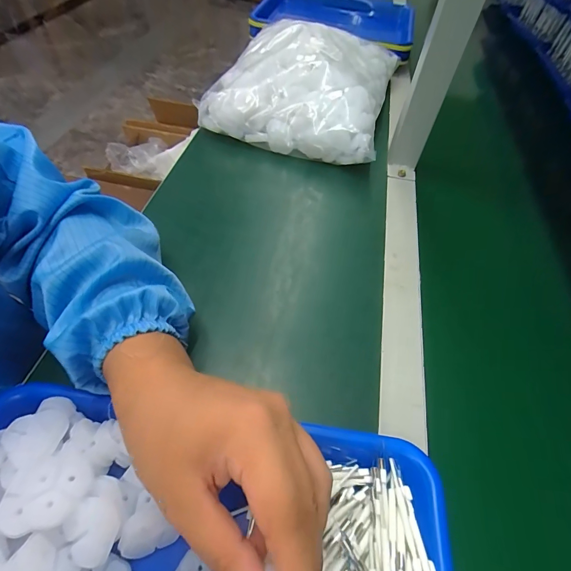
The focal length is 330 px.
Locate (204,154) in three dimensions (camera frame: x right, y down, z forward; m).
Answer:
(-0.117, -0.190, 0.486)

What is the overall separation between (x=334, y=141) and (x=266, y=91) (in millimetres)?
119

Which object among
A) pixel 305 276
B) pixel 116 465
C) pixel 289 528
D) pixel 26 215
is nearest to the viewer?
pixel 289 528

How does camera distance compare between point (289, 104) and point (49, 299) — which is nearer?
point (49, 299)

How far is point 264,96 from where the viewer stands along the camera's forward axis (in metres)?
0.471

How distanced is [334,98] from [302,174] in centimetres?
11.1

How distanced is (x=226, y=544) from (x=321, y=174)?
432 millimetres

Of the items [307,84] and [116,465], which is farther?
[307,84]

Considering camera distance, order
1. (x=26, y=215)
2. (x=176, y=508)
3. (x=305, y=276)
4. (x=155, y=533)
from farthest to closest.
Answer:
(x=305, y=276) > (x=26, y=215) > (x=155, y=533) > (x=176, y=508)

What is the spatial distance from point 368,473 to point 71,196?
32.0 cm

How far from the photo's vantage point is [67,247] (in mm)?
262

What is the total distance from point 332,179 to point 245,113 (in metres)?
0.153

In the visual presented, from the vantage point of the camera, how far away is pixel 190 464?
0.541 feet

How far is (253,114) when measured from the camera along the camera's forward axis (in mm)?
471

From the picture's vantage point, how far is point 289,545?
141mm

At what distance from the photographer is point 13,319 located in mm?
279

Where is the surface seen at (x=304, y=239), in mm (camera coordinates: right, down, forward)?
(23, -54, 397)

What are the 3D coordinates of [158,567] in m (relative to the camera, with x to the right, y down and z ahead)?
(-0.083, 0.184, 0.218)

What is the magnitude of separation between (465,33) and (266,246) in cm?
31.6

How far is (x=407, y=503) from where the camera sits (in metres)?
0.227

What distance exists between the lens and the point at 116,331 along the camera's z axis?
0.733 ft

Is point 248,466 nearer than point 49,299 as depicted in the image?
Yes

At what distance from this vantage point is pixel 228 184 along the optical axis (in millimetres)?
457
